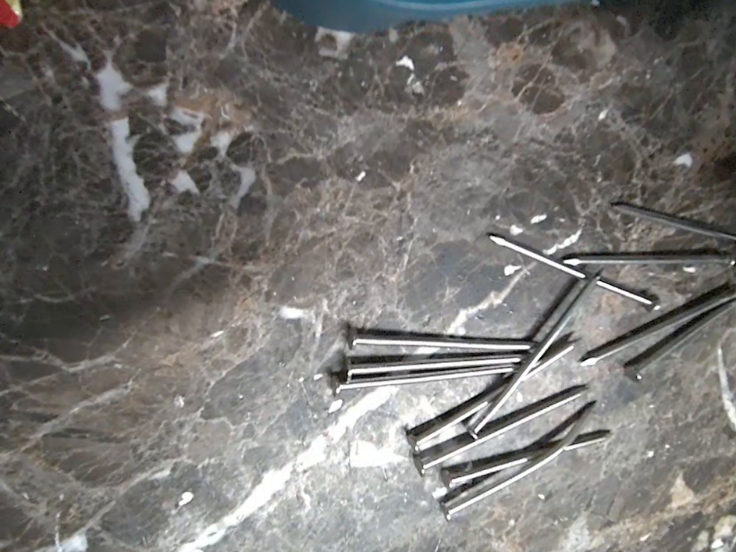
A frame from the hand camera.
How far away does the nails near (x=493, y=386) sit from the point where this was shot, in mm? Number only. 191
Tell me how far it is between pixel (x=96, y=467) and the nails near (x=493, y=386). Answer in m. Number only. 0.133
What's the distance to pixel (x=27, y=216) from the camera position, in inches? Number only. 5.7
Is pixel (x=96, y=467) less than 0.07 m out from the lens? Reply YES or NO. NO
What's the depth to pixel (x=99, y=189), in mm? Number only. 150
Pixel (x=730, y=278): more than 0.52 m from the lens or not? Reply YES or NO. NO
